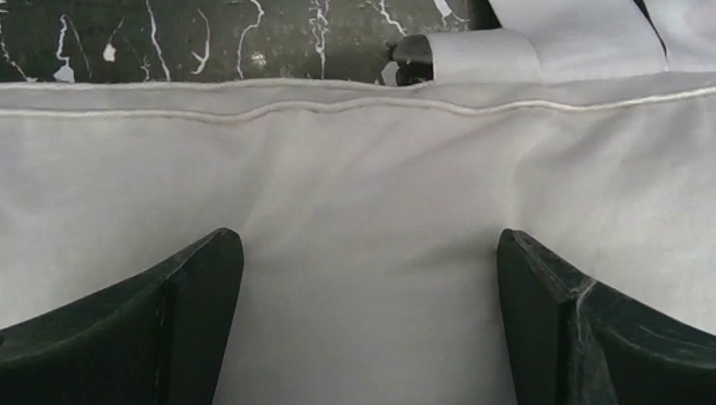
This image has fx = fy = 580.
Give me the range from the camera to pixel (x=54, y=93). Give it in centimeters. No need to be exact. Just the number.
17
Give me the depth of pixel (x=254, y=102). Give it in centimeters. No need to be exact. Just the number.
16
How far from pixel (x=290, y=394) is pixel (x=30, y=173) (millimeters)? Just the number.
90
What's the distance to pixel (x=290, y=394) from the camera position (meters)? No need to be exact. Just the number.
0.15
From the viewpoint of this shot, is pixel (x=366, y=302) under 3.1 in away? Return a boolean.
False
